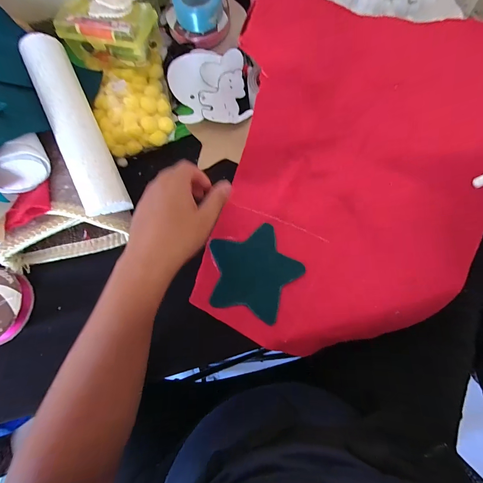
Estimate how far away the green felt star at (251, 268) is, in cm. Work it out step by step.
Opposite edges: (267, 223), (267, 324)
Physical size ≈ 12.7 cm
Size in the image = 324 - 223 = 101 px
Focal length ≈ 270 px
Depth = focal length * physical size / size in the image = 270 * 12.7 / 101 = 34.0 cm
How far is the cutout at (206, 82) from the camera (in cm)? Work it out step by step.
Opposite edges: (168, 85), (258, 85)
Physical size ≈ 12.9 cm
Size in the image = 258 - 168 = 90 px
Depth = focal length * physical size / size in the image = 270 * 12.9 / 90 = 38.7 cm
